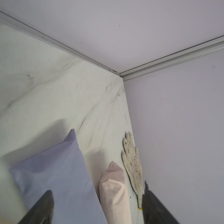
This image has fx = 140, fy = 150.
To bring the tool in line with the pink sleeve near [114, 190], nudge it right.
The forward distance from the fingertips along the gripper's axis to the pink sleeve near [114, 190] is 85 mm.
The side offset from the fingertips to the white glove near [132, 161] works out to 99 mm right.
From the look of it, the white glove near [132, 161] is 429 mm from the camera.
